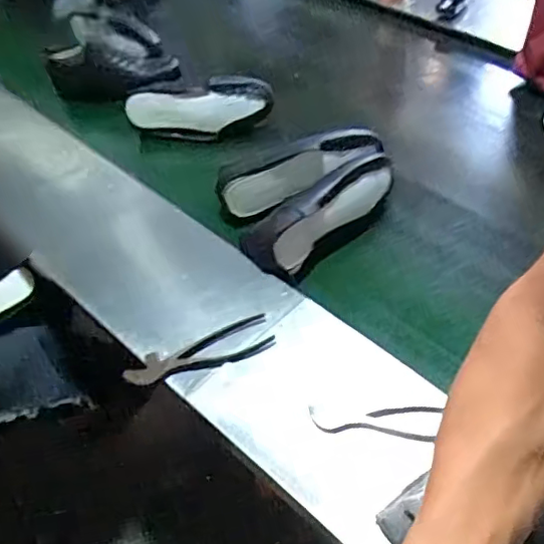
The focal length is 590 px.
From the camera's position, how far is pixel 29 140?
165.5 centimetres

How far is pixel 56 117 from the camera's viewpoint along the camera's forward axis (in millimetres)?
1295

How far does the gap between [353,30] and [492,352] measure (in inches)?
47.46

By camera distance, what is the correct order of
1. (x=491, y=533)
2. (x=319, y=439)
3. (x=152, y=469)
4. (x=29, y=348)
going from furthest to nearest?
(x=152, y=469) → (x=29, y=348) → (x=319, y=439) → (x=491, y=533)

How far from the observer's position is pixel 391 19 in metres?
1.416

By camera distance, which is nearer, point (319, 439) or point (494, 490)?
point (494, 490)

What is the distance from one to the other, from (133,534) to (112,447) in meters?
0.251

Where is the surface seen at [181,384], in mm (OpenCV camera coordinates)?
(-115, 152, 793)

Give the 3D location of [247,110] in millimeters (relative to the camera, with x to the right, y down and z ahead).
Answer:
(-36, -301, 1208)

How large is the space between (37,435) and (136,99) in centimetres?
64.7

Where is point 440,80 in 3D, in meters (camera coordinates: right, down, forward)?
(0.435, -0.477, 1.524)

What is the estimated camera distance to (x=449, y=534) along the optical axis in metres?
0.321

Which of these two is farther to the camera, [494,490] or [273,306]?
[273,306]

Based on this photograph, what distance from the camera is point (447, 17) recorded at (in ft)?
4.688

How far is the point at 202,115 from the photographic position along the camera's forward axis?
1.205 m

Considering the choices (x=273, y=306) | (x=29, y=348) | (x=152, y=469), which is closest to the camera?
(x=273, y=306)

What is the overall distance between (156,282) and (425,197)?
0.461m

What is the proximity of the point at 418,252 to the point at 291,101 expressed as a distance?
0.603 m

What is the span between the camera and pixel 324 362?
79.1 centimetres

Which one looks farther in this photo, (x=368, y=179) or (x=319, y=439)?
(x=368, y=179)

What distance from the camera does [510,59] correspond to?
3.990 feet

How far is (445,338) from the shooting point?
0.792m

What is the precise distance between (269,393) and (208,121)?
62.5 centimetres
